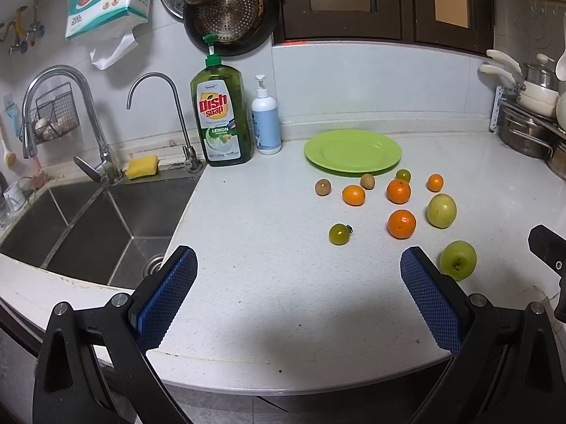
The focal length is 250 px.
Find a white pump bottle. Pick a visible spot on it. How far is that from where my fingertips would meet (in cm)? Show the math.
Where the fingertips would meet: at (297, 241), depth ≈ 13.1 cm
White pump bottle: at (265, 123), depth ≈ 53.7 cm
Forward = object depth − fingertip depth = 53.7 − 13.1 = 40.6 cm
Right of the fingertips ≈ -7.3 cm
Down from the fingertips ≈ -15.6 cm
Straight-line distance = √(forward² + right² + down²) = √(40.6² + (-7.3)² + (-15.6)²) = 44.1 cm
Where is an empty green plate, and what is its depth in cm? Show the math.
Pixel: (353, 150)
Edges: (303, 152), (402, 152)
Span in the image = 402 − 303 = 99 px
Physical span ≈ 22.0 cm
Distance = focal length × physical span / span in the image = 250 × 22.0 / 99 = 55.6 cm
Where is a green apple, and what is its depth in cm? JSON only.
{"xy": [457, 260], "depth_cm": 23.1}
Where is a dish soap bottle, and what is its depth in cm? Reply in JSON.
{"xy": [221, 117], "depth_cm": 48.7}
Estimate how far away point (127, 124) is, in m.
0.593
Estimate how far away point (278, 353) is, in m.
0.200
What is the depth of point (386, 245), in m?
0.317
